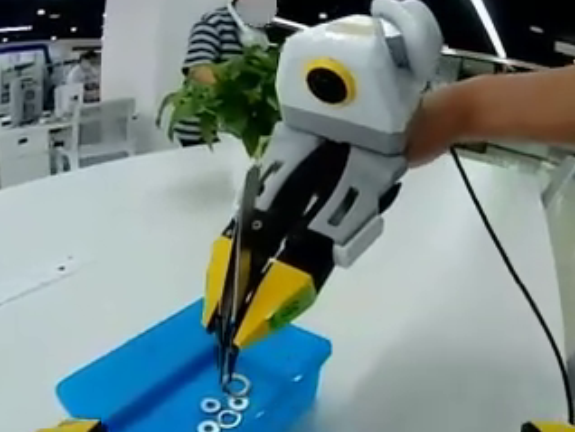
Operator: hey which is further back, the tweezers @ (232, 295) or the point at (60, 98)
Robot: the point at (60, 98)
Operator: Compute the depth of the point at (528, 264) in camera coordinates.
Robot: around 22 in
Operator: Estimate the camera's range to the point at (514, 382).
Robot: around 11 in
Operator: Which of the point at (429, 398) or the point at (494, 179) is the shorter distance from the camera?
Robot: the point at (429, 398)
